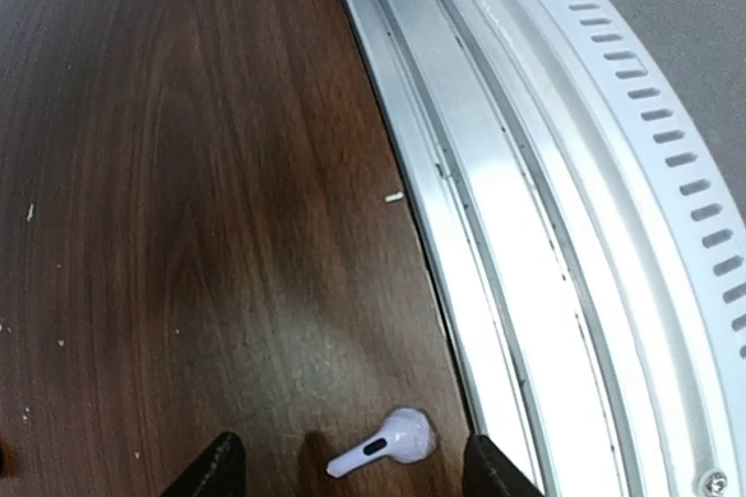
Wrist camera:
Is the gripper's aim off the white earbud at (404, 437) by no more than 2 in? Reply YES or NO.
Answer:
YES
